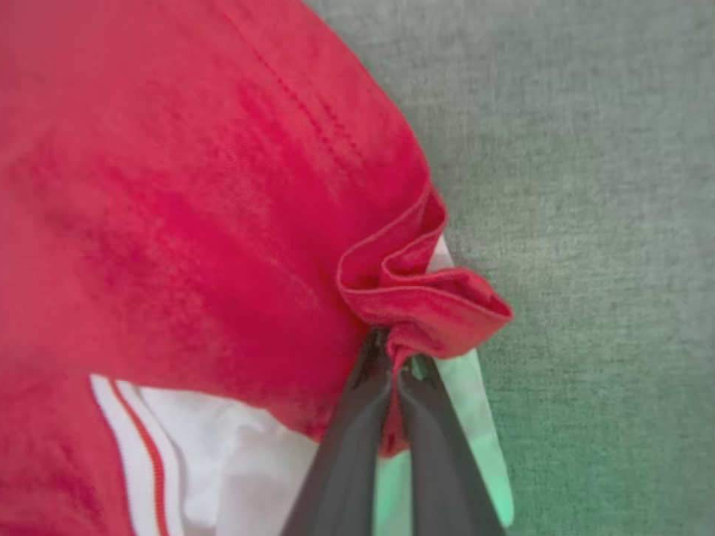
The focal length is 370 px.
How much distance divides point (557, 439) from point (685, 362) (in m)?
0.034

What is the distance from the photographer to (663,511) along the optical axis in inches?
3.04

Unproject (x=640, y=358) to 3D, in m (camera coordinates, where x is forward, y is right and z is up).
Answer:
(0.078, 0.065, -0.021)

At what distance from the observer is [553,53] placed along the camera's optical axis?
8.4cm

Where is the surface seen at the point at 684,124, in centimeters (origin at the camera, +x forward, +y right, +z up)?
(7.7, 7.6, 3.4)

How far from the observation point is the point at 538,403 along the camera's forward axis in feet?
0.273

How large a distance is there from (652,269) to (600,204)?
0.019 meters

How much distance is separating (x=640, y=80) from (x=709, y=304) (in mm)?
55

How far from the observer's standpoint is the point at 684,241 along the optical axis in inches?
3.01

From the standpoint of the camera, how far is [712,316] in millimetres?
75

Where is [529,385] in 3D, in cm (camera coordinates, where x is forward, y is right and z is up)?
(8.4, 4.1, -2.8)

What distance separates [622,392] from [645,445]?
1.3cm

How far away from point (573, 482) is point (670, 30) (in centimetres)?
11.1

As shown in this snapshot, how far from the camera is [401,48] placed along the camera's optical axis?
0.091m

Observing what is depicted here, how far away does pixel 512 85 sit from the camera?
0.086 metres

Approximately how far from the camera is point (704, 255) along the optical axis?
75 millimetres

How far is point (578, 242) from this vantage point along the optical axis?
8.1cm

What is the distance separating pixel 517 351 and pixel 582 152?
0.050 meters
